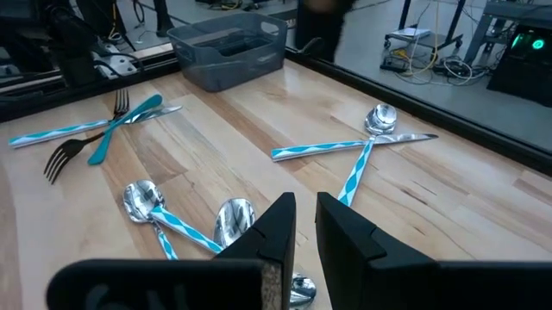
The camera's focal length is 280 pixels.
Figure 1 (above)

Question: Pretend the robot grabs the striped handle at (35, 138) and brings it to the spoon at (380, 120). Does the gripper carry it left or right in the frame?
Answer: right

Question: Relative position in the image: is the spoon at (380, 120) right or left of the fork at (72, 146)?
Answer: right

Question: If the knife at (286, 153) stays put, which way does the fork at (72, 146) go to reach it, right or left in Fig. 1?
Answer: right

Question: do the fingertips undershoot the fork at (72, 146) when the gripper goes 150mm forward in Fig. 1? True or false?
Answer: true

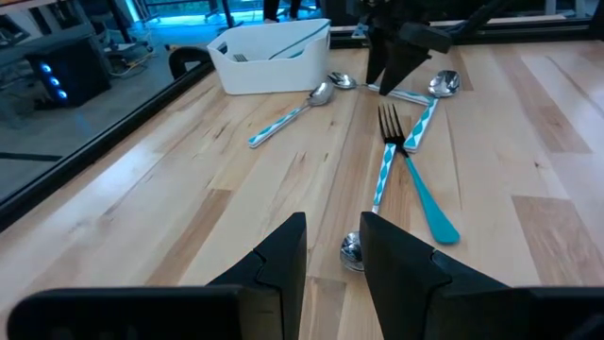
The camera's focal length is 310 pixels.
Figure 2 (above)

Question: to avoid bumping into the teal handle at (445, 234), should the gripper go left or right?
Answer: left

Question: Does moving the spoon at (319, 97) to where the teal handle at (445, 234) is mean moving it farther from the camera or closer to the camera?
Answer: closer

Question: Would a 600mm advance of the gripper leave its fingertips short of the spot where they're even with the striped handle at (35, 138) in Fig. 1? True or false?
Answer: false

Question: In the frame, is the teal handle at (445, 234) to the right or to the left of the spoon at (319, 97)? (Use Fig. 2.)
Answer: right

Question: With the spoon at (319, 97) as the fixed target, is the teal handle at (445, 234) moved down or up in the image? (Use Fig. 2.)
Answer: up

